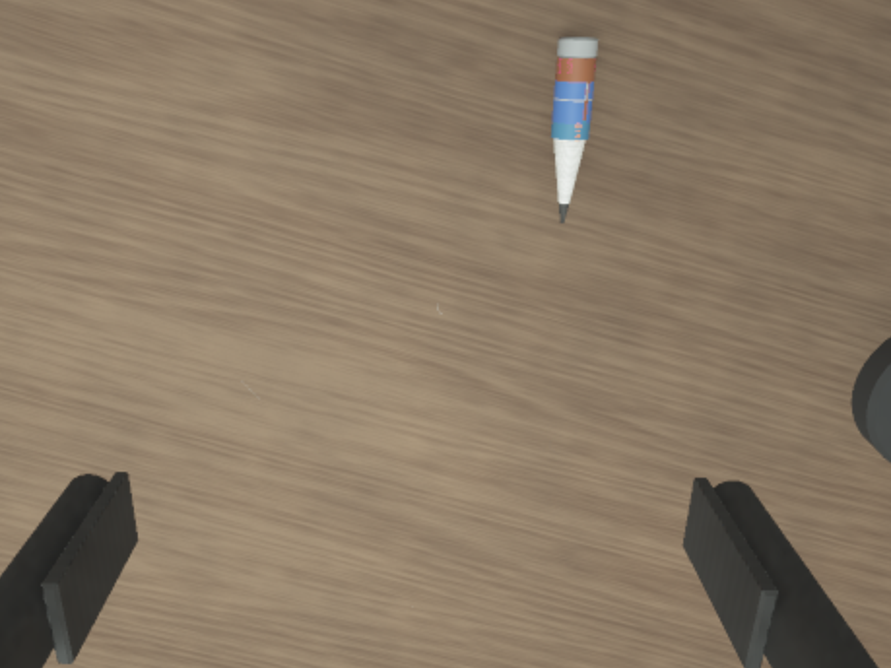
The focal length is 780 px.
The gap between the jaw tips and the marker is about 28.4 cm.
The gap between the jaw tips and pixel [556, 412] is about 33.1 cm.
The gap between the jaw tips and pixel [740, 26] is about 33.4 cm.
